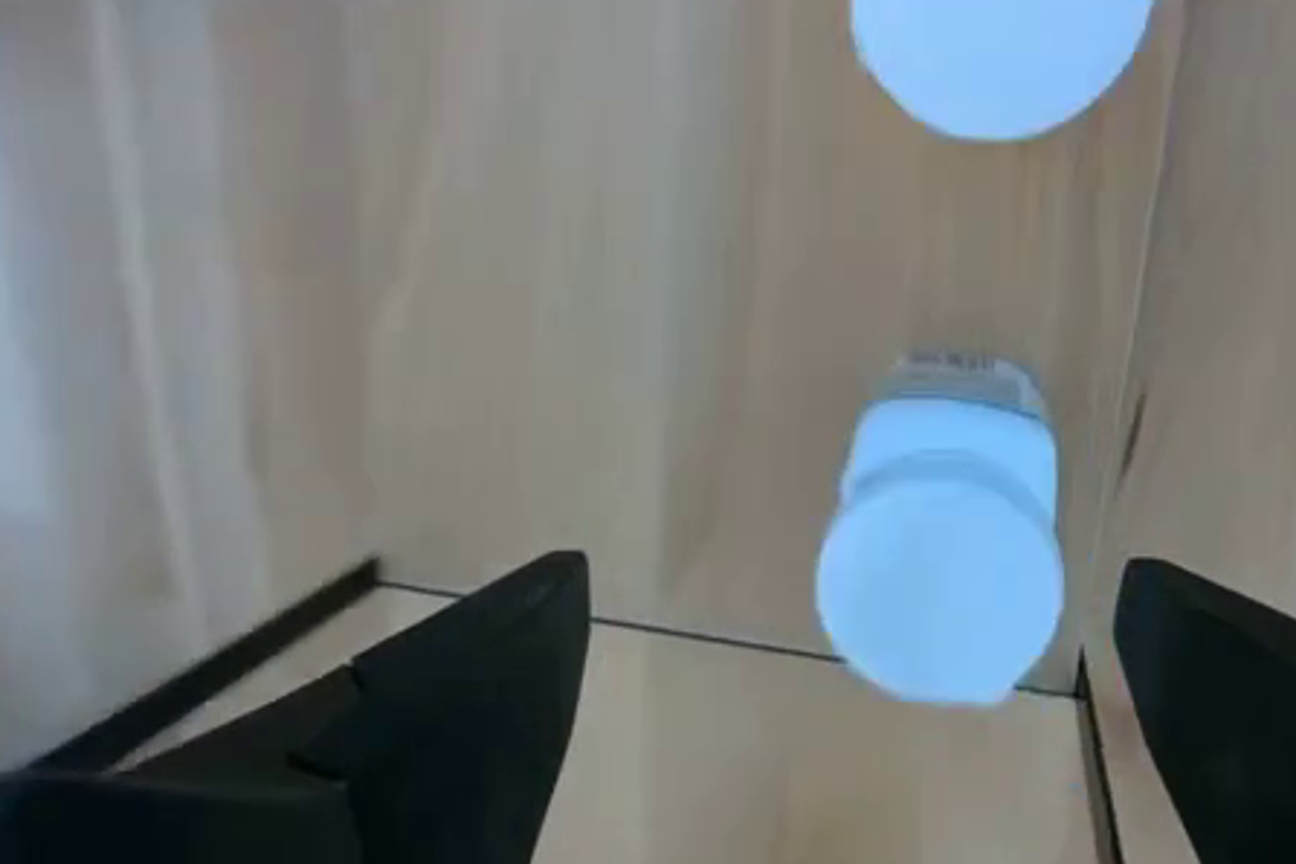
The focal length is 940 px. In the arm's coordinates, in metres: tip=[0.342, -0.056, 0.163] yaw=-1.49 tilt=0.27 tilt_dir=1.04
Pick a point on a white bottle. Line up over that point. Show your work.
White bottle: at (937, 578)
Spot straight below the gripper: (892, 516)
Gap right in the picture ≈ 0.007 m
Gap up in the picture ≈ -0.010 m
Picture right, in the arm's axes = (cos(yaw), sin(yaw)) = (cos(-1.49), sin(-1.49)) = (0.081, -0.997)
Picture up, in the arm's axes = (-sin(yaw), cos(yaw)) = (0.997, 0.081)
Move = gap right × picture right + gap up × picture up = 0.007 × (0.081, -0.997) + (-0.010) × (0.997, 0.081) = (-0.009, -0.008) m
New position = tip + move = (0.342, -0.056) + (-0.009, -0.008) = (0.333, -0.064) m
Distance to move = √((-0.009)² + (-0.008)²) = 0.012 m
Lined up before moving (within 0.02 m)? 0.012 < 0.02, so yes
